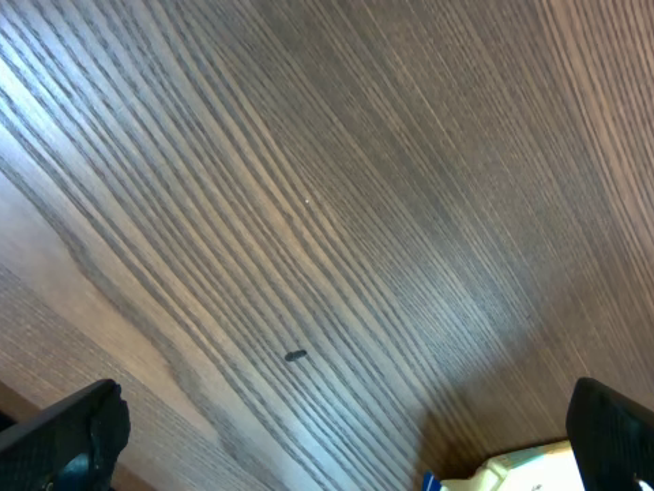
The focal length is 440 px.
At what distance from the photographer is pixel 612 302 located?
0.780ft

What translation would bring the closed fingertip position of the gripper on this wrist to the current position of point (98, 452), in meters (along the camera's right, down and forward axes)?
(-0.049, 0.007, -0.007)

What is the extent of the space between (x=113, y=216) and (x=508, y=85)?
191 millimetres

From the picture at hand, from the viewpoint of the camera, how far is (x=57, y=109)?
0.193m

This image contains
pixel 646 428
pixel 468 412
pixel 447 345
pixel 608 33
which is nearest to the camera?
pixel 646 428

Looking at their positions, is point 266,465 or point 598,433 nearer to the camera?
point 598,433

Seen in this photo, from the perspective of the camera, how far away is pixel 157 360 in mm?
253

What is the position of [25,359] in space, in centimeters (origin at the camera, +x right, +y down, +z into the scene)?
(-16.7, 6.3, 25.2)

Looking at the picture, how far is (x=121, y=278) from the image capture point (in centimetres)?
23.0

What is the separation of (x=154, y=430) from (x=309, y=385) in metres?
0.103

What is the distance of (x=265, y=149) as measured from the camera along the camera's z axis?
0.201 meters

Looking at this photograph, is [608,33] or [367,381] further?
[367,381]

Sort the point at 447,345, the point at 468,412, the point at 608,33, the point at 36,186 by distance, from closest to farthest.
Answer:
the point at 608,33, the point at 36,186, the point at 447,345, the point at 468,412

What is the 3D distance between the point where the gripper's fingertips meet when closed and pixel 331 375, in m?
0.169

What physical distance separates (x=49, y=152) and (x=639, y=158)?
272 mm

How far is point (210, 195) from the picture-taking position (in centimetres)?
21.0

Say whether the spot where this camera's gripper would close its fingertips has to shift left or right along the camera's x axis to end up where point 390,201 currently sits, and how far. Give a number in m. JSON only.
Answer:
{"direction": "right", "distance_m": 0.027}

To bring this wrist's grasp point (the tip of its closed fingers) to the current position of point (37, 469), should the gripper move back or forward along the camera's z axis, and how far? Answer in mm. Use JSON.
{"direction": "back", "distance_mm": 23}

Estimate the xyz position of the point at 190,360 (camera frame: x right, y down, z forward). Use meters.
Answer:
(-0.077, 0.065, 0.253)

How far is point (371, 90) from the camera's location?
18.9cm

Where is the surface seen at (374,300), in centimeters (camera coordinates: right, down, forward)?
(2.6, 2.9, 23.6)

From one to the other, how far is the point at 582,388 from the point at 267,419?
8.64 inches

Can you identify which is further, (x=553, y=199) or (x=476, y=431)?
(x=476, y=431)

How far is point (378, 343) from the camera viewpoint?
24.9cm

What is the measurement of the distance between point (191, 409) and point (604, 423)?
0.790 feet

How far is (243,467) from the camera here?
0.292m

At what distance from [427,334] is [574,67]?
0.492 feet
